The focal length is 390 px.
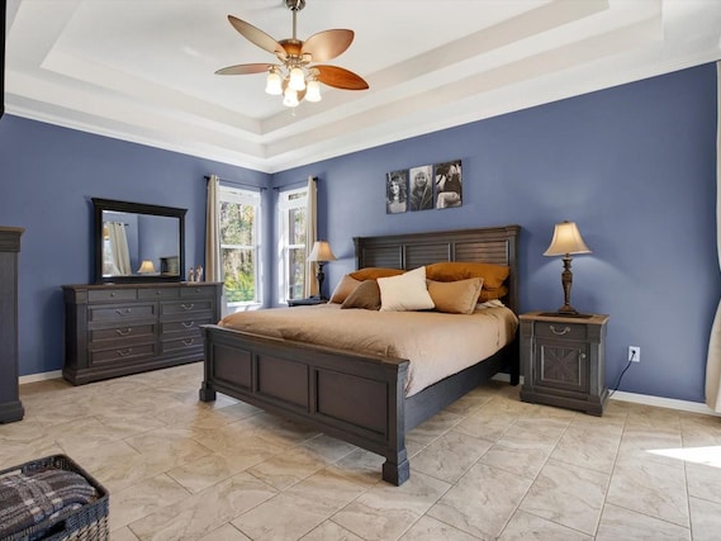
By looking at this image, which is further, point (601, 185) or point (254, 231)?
point (254, 231)

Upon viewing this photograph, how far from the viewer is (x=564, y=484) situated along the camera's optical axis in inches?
76.7

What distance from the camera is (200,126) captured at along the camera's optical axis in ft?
15.6

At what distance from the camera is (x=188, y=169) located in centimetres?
514

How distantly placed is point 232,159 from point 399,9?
11.0ft

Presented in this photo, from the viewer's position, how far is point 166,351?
176 inches

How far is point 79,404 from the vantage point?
327cm

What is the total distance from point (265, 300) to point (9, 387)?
3350 millimetres

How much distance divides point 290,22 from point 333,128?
1632mm

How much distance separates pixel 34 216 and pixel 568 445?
5.07 metres

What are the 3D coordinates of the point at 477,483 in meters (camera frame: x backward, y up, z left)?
(-1.98, -1.10, -0.61)

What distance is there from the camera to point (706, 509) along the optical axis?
5.60ft

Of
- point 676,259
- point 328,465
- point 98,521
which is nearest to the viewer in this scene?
point 98,521

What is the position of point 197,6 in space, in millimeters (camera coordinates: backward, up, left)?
(-2873, 1913, 1180)

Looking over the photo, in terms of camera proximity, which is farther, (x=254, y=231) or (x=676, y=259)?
(x=254, y=231)

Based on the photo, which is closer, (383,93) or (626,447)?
(626,447)

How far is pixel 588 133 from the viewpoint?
327 cm

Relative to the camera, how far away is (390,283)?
3622 mm

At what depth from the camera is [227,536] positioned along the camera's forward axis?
1648 millimetres

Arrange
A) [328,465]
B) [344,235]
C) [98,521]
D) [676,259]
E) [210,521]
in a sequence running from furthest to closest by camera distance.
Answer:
[344,235] → [676,259] → [328,465] → [210,521] → [98,521]

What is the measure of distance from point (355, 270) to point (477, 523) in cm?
351

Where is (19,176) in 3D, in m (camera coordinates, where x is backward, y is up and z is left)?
(-3.90, 0.91, 3.29)

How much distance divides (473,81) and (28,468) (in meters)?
3.94
